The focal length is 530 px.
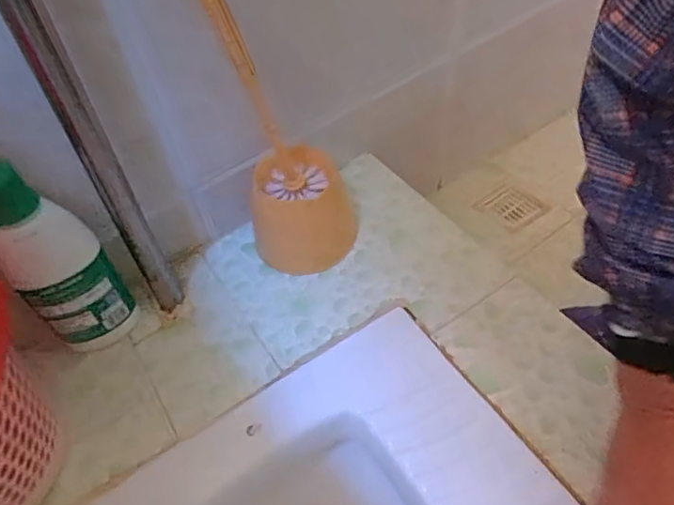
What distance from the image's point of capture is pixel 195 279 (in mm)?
666

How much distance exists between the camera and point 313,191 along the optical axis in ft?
2.063

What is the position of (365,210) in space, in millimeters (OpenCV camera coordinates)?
(37, -55, 696)

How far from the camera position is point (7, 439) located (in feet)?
1.443

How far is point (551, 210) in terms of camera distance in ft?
3.069

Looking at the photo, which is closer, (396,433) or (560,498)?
(560,498)

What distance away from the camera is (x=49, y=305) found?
537 mm

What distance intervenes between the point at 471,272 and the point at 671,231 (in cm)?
33.0

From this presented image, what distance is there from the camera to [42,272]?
49.8cm

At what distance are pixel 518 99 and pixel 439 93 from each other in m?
0.189

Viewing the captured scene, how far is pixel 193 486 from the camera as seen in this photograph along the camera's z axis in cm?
51.6

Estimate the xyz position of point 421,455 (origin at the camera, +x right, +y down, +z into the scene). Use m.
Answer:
(0.084, 0.201, 0.528)

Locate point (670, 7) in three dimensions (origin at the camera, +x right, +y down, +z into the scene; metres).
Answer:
(0.163, -0.120, 0.264)

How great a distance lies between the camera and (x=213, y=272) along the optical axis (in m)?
0.671

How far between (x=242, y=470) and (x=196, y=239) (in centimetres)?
28.8

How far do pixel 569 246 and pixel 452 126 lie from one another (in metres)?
0.278

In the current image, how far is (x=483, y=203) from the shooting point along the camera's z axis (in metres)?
0.953

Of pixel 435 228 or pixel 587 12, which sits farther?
pixel 587 12

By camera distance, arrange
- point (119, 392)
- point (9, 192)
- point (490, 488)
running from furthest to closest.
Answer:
point (119, 392)
point (490, 488)
point (9, 192)

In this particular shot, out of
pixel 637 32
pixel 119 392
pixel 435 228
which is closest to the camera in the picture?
pixel 637 32

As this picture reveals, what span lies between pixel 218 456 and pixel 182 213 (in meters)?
0.281

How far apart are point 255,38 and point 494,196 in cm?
53.9
